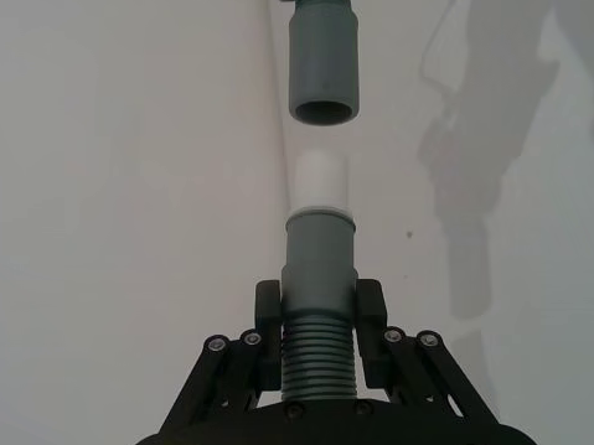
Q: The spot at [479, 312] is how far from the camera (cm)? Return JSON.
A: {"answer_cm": 23.8}
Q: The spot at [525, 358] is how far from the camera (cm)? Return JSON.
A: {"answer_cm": 21.3}
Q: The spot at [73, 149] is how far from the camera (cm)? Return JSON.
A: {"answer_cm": 42.5}
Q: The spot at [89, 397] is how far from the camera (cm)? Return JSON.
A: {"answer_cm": 35.6}
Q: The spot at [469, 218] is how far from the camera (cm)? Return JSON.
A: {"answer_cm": 25.8}
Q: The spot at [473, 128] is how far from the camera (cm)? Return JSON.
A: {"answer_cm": 27.1}
